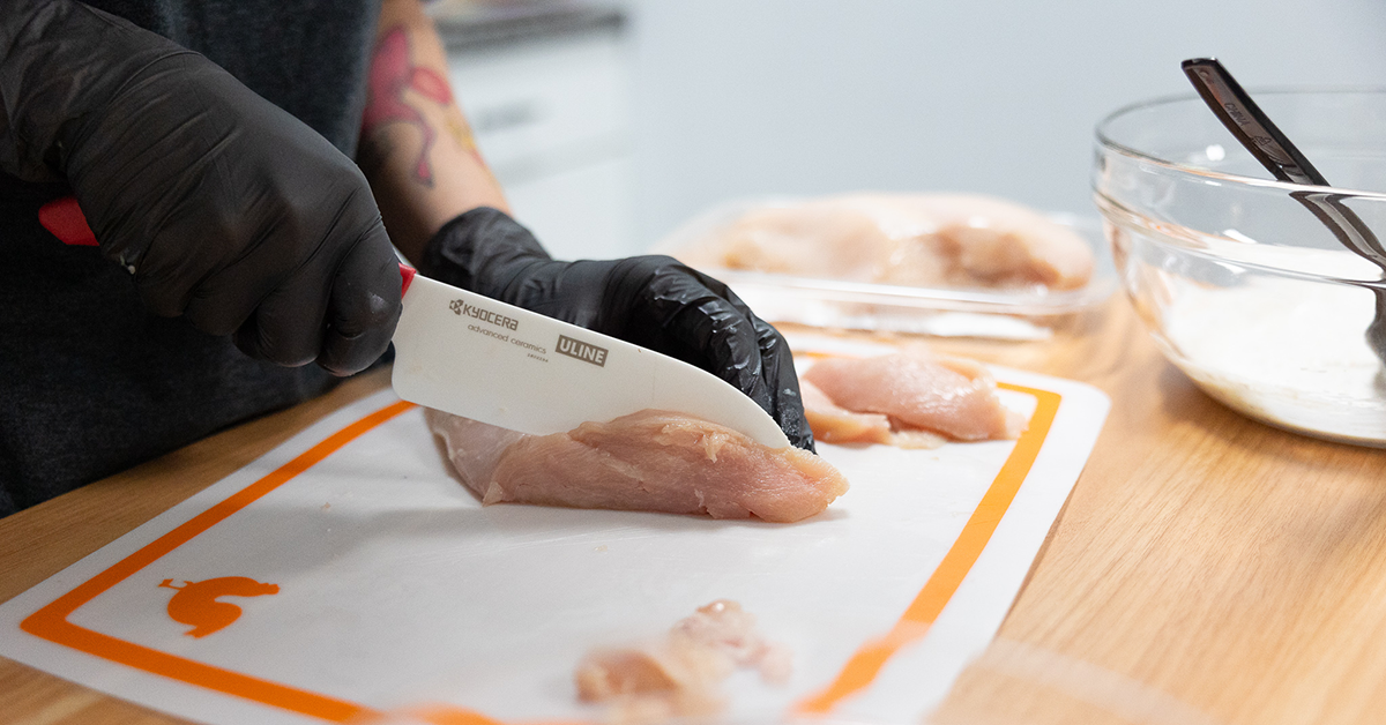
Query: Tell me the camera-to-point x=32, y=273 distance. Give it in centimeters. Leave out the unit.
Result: 47.0
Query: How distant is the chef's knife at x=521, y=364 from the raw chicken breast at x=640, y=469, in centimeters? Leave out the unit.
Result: 5.9
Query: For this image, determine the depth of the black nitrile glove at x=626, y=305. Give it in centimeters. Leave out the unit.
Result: 50.9
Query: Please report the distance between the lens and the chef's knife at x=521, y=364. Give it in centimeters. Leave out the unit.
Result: 46.9
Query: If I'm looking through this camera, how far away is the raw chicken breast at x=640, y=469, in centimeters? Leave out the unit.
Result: 45.7
